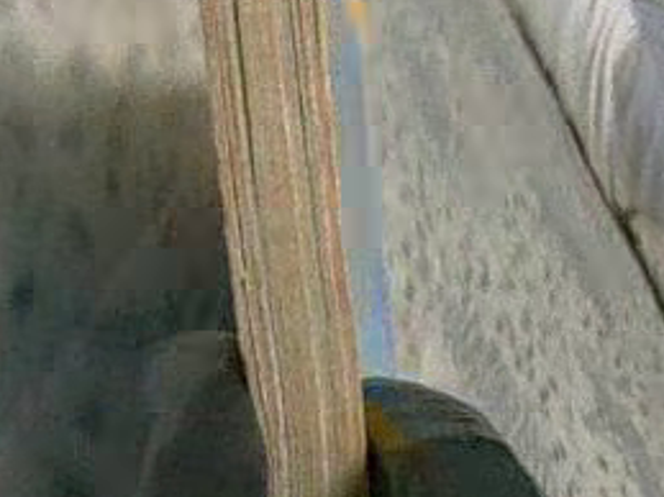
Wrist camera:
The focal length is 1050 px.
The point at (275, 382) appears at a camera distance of 7.5 cm.
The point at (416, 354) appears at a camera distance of 31.8 cm.
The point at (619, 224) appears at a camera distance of 88.4 cm.
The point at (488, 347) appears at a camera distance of 38.7 cm.
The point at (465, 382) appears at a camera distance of 34.7 cm.
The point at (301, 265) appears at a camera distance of 7.7 cm.
